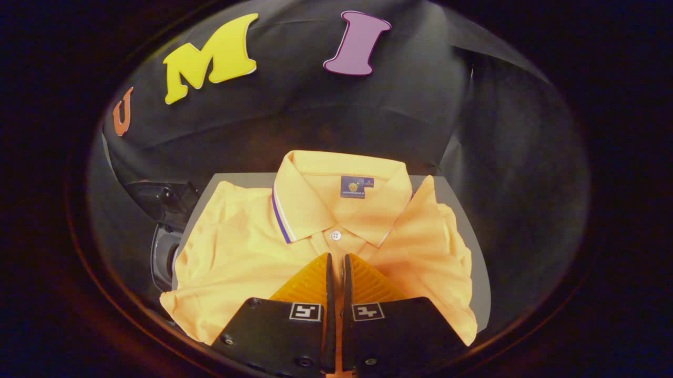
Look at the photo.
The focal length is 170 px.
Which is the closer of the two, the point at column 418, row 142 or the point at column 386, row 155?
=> the point at column 418, row 142
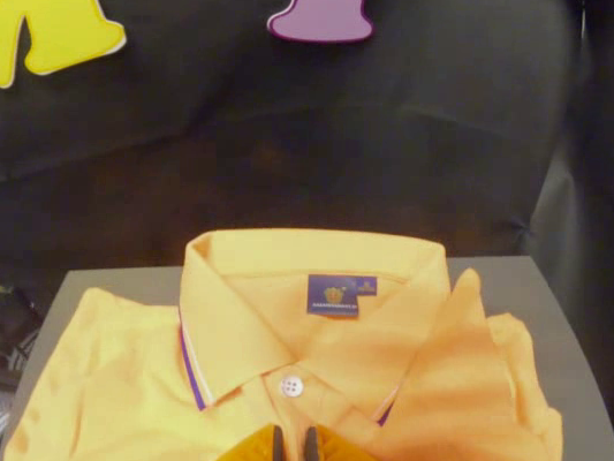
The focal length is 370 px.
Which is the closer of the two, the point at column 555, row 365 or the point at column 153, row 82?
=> the point at column 555, row 365
